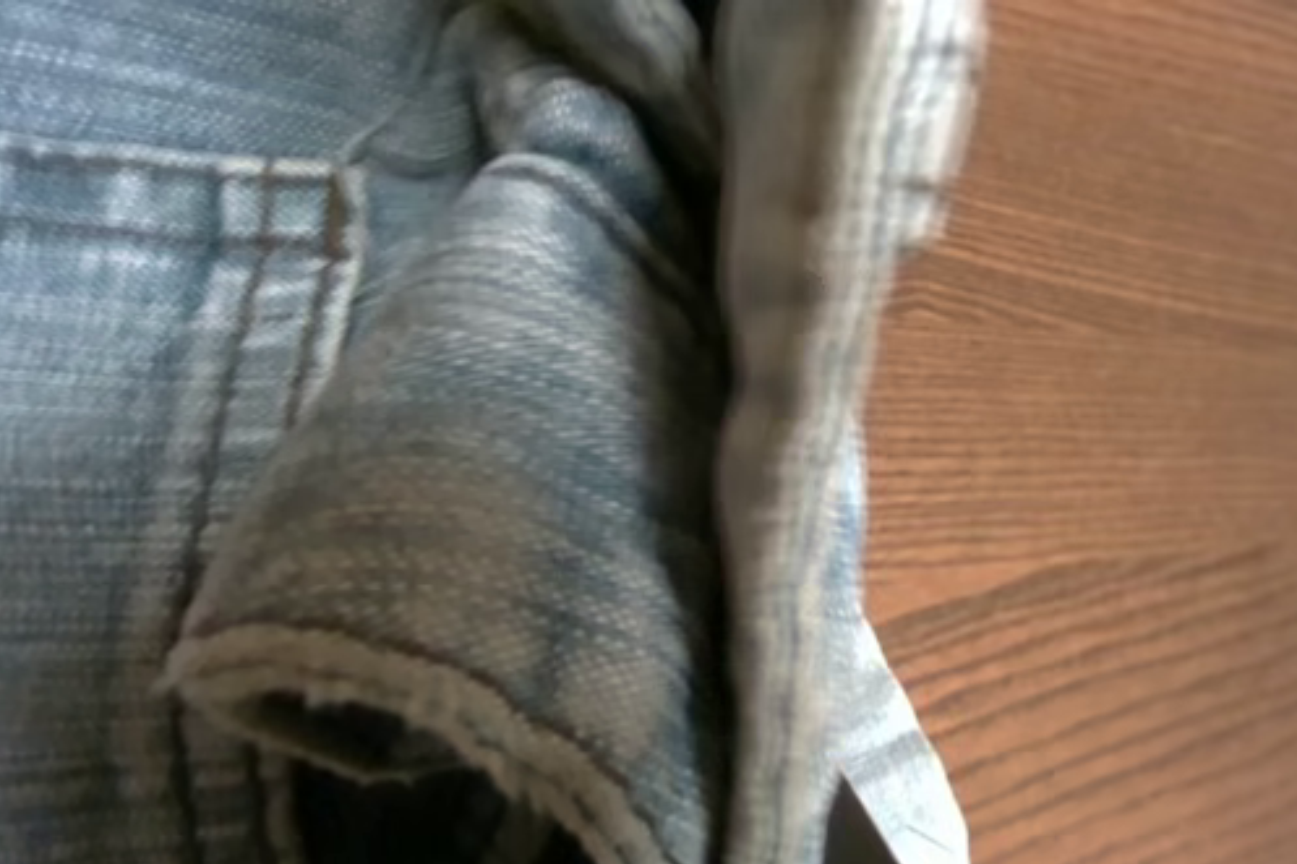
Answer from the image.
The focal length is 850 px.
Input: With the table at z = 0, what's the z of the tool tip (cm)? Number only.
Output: 10.7
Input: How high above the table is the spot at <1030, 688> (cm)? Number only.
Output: 0.0
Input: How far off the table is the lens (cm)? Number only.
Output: 19.8
